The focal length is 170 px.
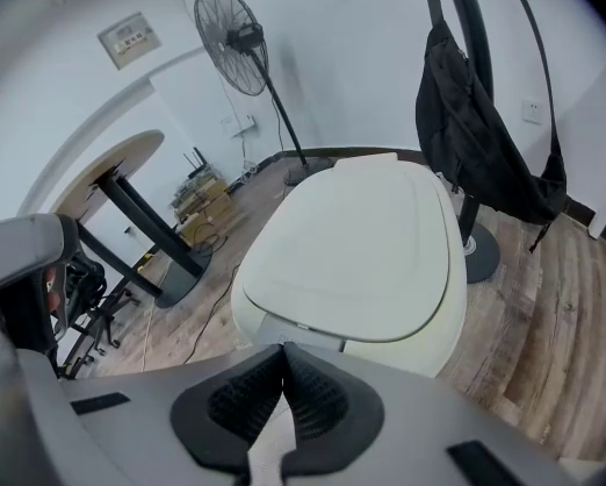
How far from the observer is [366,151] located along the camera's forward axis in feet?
3.894

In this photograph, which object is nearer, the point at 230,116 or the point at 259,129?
the point at 230,116

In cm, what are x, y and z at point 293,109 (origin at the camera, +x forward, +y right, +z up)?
(135.2, -6.0, 115.9)

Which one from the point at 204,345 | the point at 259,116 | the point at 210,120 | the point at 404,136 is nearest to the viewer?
the point at 204,345

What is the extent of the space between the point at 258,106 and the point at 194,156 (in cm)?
85.9

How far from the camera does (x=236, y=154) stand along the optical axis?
177.9 centimetres

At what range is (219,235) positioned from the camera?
1.238 m

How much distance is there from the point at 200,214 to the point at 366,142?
149.9 cm

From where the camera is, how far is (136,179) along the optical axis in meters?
1.270

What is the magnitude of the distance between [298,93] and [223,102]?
2.860 feet

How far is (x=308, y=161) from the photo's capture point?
59.28 inches

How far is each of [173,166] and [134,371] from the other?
1800 mm

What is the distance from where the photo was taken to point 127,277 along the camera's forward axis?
2.681ft

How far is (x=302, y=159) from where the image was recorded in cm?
134.7

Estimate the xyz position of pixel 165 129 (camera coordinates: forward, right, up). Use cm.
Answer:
(127.9, -130.9, 115.3)

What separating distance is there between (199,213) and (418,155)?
1.752 meters

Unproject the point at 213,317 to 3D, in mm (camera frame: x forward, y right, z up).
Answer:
(702, -408, -343)

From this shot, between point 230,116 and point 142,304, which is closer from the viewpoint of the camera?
point 142,304

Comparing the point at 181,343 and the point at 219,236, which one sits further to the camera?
the point at 219,236

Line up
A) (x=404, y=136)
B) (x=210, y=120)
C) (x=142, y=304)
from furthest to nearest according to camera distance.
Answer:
(x=210, y=120) → (x=142, y=304) → (x=404, y=136)

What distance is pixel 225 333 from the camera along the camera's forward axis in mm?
624

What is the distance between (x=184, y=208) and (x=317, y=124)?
140.5cm

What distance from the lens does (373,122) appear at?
3.268 ft
